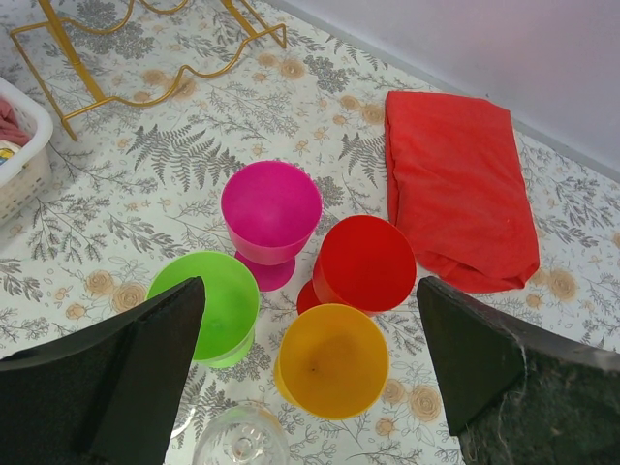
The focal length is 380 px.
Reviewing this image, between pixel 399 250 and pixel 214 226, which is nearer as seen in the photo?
pixel 399 250

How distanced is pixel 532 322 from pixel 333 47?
51.5 cm

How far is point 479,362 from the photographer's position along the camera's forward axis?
96 mm

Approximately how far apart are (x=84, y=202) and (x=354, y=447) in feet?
1.406

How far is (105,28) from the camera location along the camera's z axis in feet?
1.872

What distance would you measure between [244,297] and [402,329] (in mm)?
231

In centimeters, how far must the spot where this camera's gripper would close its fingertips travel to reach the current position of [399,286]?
19.1

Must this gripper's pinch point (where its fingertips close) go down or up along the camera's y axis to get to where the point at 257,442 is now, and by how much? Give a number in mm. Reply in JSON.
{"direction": "down", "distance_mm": 117}

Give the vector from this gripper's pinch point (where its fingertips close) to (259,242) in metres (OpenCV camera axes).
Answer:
(-0.056, -0.013, 0.249)

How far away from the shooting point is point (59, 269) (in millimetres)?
431

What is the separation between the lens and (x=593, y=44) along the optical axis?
507mm

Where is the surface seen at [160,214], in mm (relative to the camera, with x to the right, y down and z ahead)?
(-192, -28, 474)

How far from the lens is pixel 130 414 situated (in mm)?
90

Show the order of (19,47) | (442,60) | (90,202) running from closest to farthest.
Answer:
1. (90,202)
2. (19,47)
3. (442,60)

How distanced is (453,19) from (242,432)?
0.612 metres

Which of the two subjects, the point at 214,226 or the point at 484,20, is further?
the point at 484,20

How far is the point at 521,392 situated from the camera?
0.076 meters

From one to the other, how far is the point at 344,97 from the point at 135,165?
32.3 cm

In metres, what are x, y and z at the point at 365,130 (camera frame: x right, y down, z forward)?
(0.079, -0.161, 0.573)

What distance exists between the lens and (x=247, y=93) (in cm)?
56.5

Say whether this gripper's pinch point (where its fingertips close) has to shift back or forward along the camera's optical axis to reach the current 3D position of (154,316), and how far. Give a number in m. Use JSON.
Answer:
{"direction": "back", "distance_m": 0.046}

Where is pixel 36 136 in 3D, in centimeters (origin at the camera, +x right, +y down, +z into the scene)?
(-27.8, -10.1, 37.5)

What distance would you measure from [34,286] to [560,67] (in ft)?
2.472

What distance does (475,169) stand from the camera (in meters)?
0.534

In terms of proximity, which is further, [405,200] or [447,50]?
[447,50]

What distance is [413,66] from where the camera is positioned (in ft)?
2.133

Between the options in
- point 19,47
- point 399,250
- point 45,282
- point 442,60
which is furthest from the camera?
point 442,60
